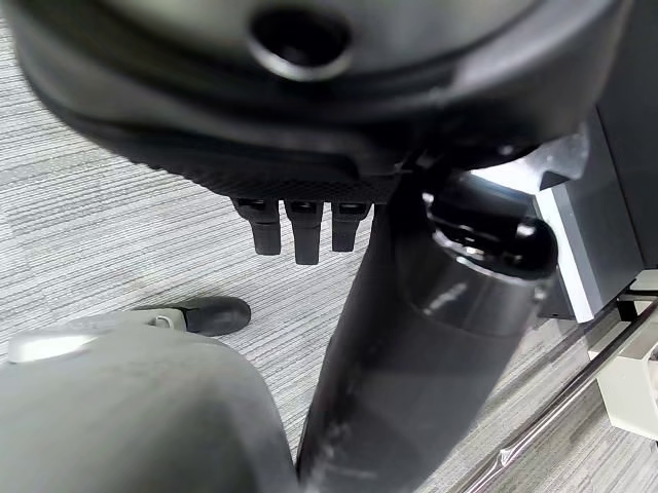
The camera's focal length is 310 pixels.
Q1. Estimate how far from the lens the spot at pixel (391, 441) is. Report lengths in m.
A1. 0.089 m

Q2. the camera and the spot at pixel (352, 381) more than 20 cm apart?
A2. Nope

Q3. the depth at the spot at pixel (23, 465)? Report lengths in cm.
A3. 10.5 cm

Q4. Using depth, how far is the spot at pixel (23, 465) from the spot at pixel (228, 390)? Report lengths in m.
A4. 0.071 m

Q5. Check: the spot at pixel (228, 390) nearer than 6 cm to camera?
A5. Nope

